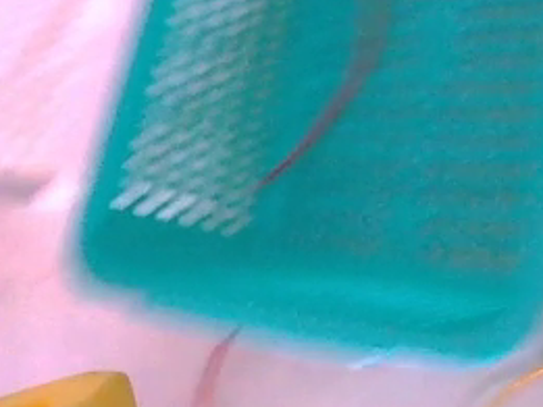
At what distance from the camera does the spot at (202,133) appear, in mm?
Estimated at 471 millimeters.

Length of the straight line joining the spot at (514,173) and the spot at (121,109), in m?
Around 0.207 meters.

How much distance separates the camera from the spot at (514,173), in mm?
396 millimeters.

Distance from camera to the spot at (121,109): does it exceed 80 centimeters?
no

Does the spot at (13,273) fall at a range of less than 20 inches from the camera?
no

